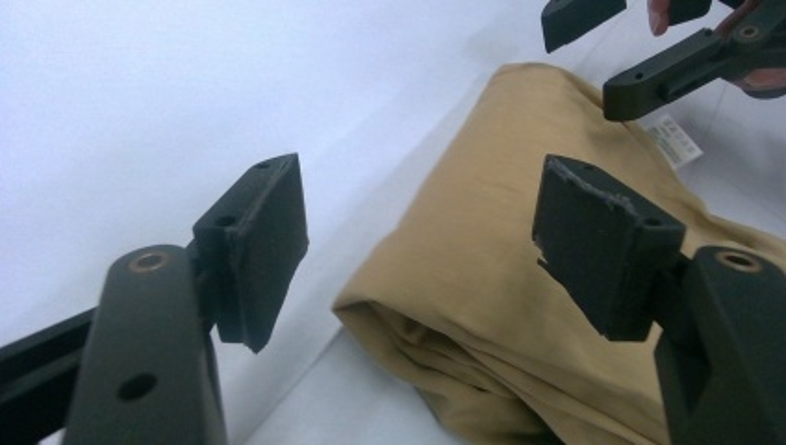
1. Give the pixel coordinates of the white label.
x=675, y=141
